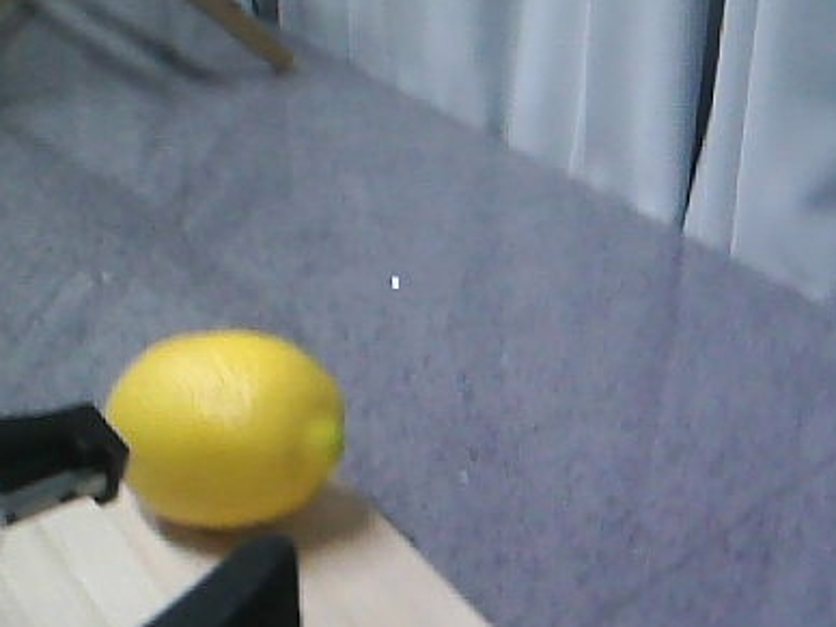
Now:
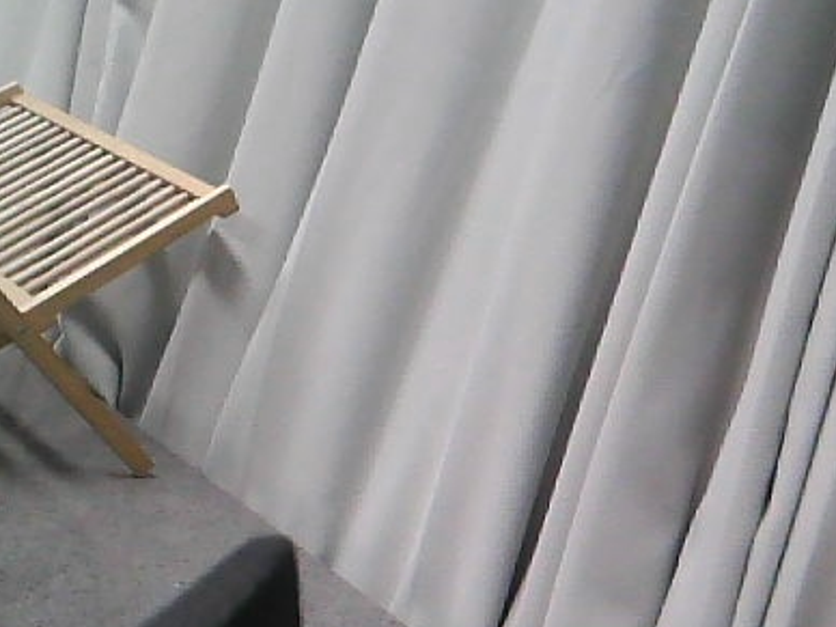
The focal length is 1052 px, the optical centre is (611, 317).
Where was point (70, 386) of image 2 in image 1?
out of view
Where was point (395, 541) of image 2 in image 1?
[561, 94]
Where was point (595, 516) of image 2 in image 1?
out of view
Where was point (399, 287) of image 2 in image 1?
out of view
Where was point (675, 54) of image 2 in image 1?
out of view
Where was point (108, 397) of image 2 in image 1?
[244, 3]
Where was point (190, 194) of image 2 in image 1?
out of view
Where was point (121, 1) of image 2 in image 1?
out of view
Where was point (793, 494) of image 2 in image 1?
out of view
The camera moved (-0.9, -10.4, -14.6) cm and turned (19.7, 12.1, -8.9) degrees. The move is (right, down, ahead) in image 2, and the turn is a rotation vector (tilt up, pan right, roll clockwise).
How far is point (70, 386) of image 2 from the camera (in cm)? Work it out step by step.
In image 1: out of view, so can't triangulate
Depth by eye: about 88.8 cm
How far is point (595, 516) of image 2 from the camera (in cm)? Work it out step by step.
In image 1: out of view, so can't triangulate
Depth by eye: about 75.5 cm
